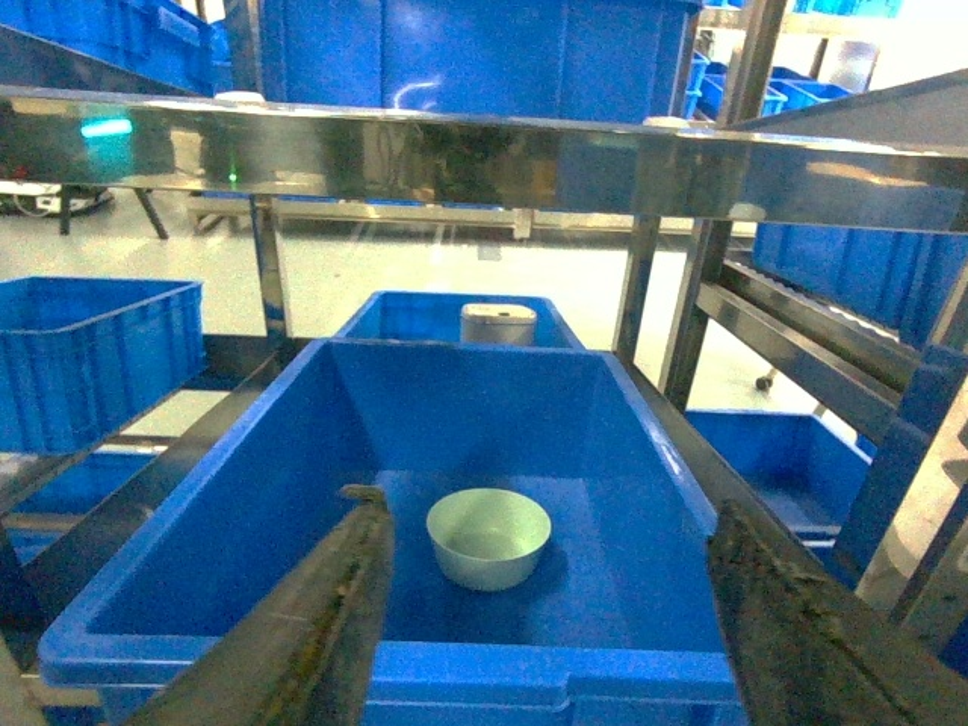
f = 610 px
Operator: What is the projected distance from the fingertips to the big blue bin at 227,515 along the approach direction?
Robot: 234mm
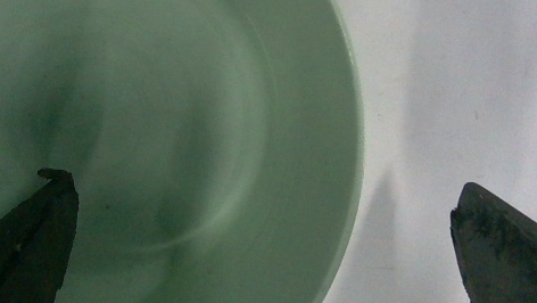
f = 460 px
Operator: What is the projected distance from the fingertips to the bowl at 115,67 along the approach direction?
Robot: 32mm
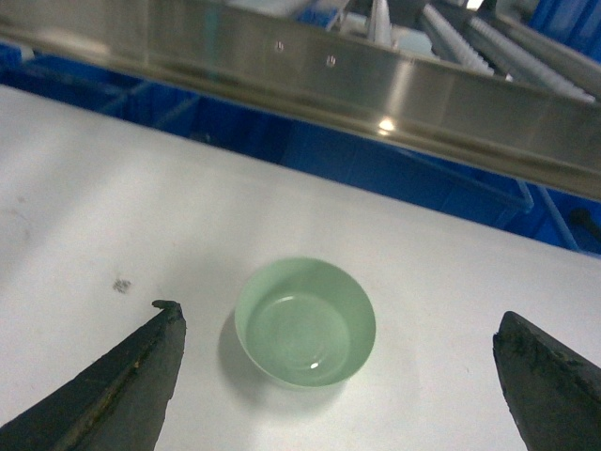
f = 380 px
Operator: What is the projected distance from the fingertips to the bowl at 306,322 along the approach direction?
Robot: 189mm
